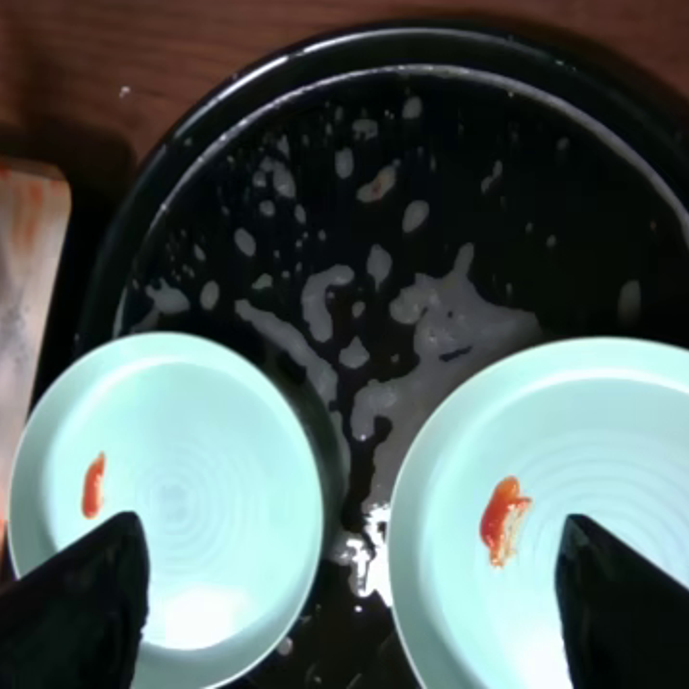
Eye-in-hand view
The forward offset of the glossy mint plate at pixel (643, 439) from the gripper's fingertips along the tool axis is 138mm.
Seen from the wrist camera, the glossy mint plate at pixel (643, 439) is offset from the fingertips by 118mm right.
